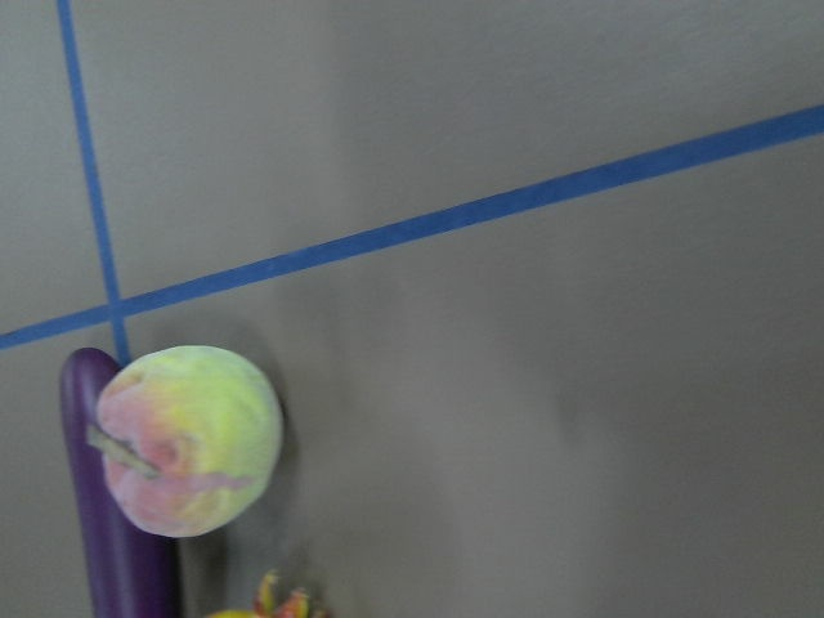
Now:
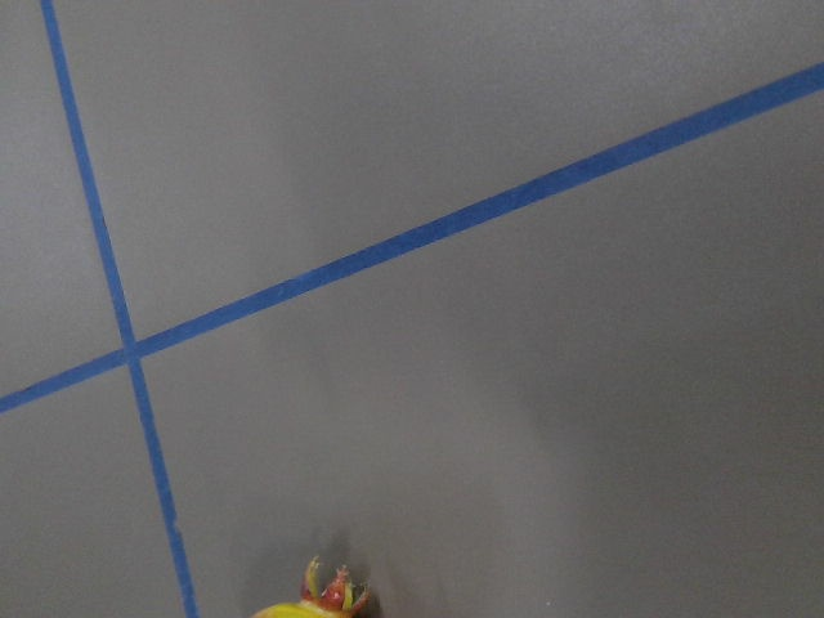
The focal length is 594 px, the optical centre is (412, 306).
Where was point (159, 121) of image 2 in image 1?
[158, 74]
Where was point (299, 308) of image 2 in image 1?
[281, 289]
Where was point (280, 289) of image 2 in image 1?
[264, 267]
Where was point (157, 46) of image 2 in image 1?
out of view
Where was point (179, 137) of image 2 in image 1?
[177, 93]
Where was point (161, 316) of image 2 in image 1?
[145, 277]
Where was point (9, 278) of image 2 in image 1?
out of view
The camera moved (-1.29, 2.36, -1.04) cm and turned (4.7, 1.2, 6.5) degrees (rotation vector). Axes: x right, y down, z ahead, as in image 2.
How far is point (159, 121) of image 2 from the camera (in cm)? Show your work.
In image 1: (158, 74)
Lens distortion: small
Without the rotation = (158, 74) rotated by (-4.7, -1.2, -6.5) degrees = (128, 157)
Parallax in y = 157 - 121 = 36 px
Pixels from centre = 157 - 306 = -149 px
Depth = (focal length * move down - pixels from centre * move ahead) / parallax = (594 * 2.36 - (-149) * (-1.04)) / 36 = (1401.84 - 154.96) / 36 = 1246.88 / 36 = 34.6 cm
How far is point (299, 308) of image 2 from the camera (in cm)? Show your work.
In image 1: (281, 289)
Lens distortion: small
Without the rotation = (281, 289) rotated by (-4.7, -1.2, -6.5) degrees = (269, 353)
Parallax in y = 353 - 308 = 45 px
Pixels from centre = 353 - 306 = 47 px
Depth = (focal length * move down - pixels from centre * move ahead) / parallax = (594 * 2.36 - 47 * (-1.04)) / 45 = (1401.84 - (-48.88)) / 45 = 1450.72 / 45 = 32.2 cm
